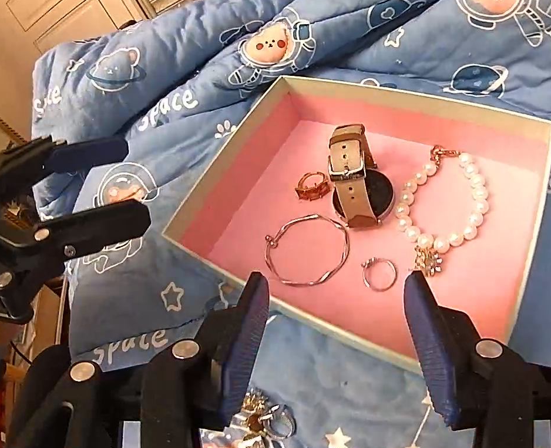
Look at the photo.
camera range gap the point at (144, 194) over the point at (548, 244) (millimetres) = 146
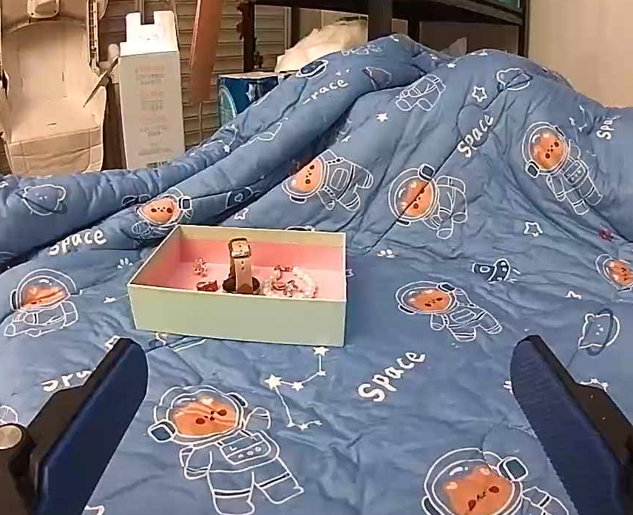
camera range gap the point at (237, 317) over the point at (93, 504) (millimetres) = 170
